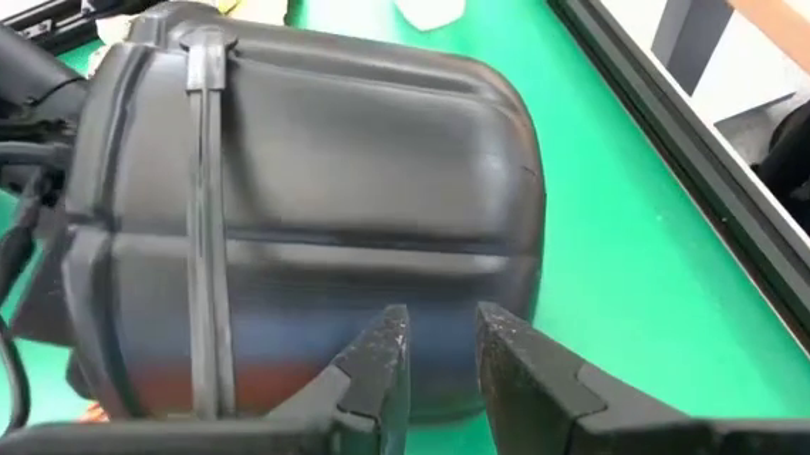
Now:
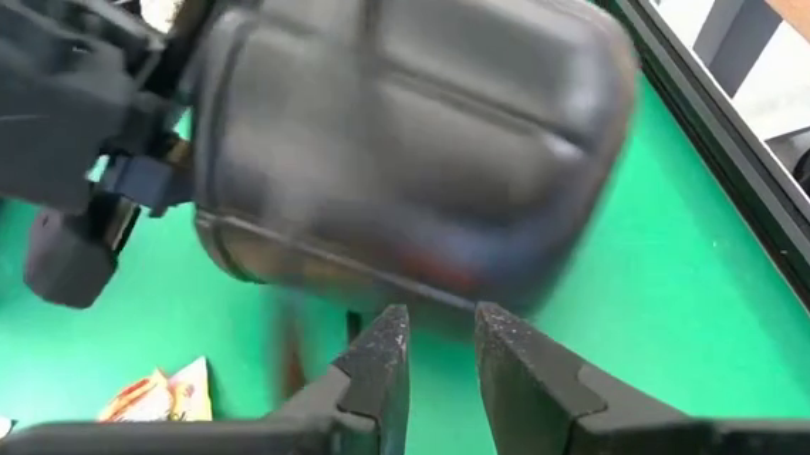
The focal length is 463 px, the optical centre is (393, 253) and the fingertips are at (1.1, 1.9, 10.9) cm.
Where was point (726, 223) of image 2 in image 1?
[669, 195]
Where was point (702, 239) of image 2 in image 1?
[646, 213]
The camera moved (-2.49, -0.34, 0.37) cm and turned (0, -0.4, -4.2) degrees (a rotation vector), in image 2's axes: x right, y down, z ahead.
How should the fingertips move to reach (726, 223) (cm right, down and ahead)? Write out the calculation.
Same point in image 1: (669, 195)
Lens distortion: small
Without the rotation = (669, 195) rotated by (0, 0.4, 4.2) degrees = (677, 215)
Disparity in x = 677 - 726 = -49 px
Pixels from centre = 677 - 393 = 284 px
Depth = (focal length · move right - pixels from centre · move ahead) / disparity = (463 · (-2.49) - 284 · 0.37) / (-49) = (-1152.87 - 105.08) / (-49) = -1257.95 / (-49) = 25.7 cm
Right of the camera ≈ 18.7 cm
Down from the camera ≈ -1.7 cm
From the fingertips = (right, down, depth) - fingertips = (18.7, -1.7, 25.7) - (1.1, 1.9, 10.9) = (17.6, -3.6, 14.8) cm
Is that point where the fingertips would close? no
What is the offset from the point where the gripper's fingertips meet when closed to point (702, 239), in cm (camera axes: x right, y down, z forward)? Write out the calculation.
Same point in image 1: (646, 213)
Lens distortion: small
Without the rotation = (646, 213) rotated by (0, 0.4, 4.2) degrees = (652, 232)
Disparity in x = 652 - 702 = -50 px
Pixels from centre = 652 - 393 = 259 px
Depth = (focal length · move right - pixels from centre · move ahead) / disparity = (463 · (-2.49) - 259 · 0.37) / (-50) = (-1152.87 - 95.83) / (-50) = -1248.7 / (-50) = 25.0 cm
Right of the camera ≈ 16.9 cm
Down from the camera ≈ -0.8 cm
From the fingertips = (right, down, depth) - fingertips = (16.9, -0.8, 25.0) - (1.1, 1.9, 10.9) = (15.8, -2.7, 14.1) cm
Is that point where the fingertips would close? no
